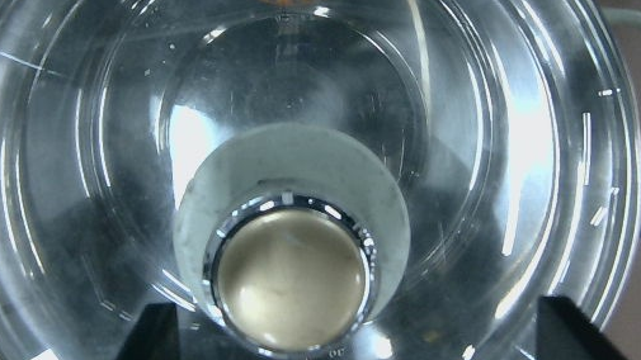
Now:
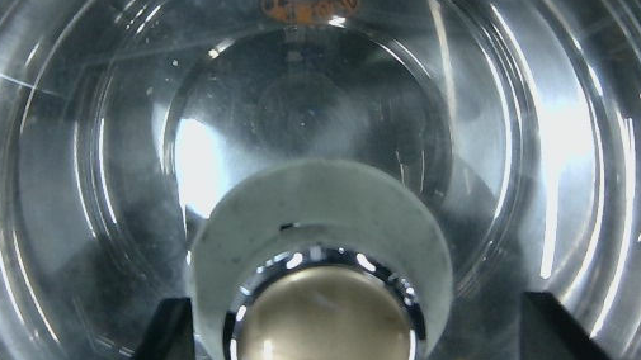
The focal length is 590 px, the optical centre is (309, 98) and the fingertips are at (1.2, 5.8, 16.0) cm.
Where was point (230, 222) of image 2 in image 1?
[213, 176]
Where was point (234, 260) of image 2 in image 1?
[216, 211]
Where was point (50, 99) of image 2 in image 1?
[55, 78]
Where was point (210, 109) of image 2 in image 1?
[203, 90]
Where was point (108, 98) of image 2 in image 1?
[109, 77]
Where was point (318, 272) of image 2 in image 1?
[288, 214]
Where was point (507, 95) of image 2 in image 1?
[479, 85]
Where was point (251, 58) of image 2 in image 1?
[243, 44]
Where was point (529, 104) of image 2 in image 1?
[499, 94]
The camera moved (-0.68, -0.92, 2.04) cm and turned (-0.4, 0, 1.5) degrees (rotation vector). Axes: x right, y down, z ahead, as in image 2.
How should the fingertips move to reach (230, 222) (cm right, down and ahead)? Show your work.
In image 1: (213, 176)
Lens distortion: small
Corrected for the turn = (213, 176) rotated by (0.4, 0, -1.5) degrees = (215, 174)
Shift in y = 174 − 222 = -48 px
Pixels from centre = 174 − 98 = 76 px
Depth = (focal length × move down − pixels from centre × move ahead) ÷ shift = (590 × (-0.92) − 76 × 2.04) ÷ (-48) = (-542.8 − 155.04) ÷ (-48) = -697.84 ÷ (-48) = 14.5 cm
Right of the camera = (x − centre x) × depth ÷ focal length = (230 − 309) × 14.5 ÷ 590 = -1.9 cm
Down from the camera = (y − centre y) × depth ÷ focal length = (222 − 98) × 14.5 ÷ 590 = 3.0 cm
Offset = (right, down, depth) − fingertips = (-1.9, 3.0, 14.5) − (1.2, 5.8, 16.0) = (-3.1, -2.8, -1.5) cm
Would closing now pinch that exact spot? no
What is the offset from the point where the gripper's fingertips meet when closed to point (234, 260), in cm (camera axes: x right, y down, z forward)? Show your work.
In image 1: (216, 211)
Lens distortion: small
Corrected for the turn = (216, 211) rotated by (0.4, 0, -1.5) degrees = (219, 209)
Shift in y = 209 − 260 = -51 px
Pixels from centre = 209 − 98 = 111 px
Depth = (focal length × move down − pixels from centre × move ahead) ÷ shift = (590 × (-0.92) − 111 × 2.04) ÷ (-51) = (-542.8 − 226.44) ÷ (-51) = -769.24 ÷ (-51) = 15.1 cm
Right of the camera = (x − centre x) × depth ÷ focal length = (234 − 309) × 15.1 ÷ 590 = -1.9 cm
Down from the camera = (y − centre y) × depth ÷ focal length = (260 − 98) × 15.1 ÷ 590 = 4.1 cm
Offset = (right, down, depth) − fingertips = (-1.9, 4.1, 15.1) − (1.2, 5.8, 16.0) = (-3.1, -1.7, -0.9) cm
Would closing now pinch that exact spot? maybe
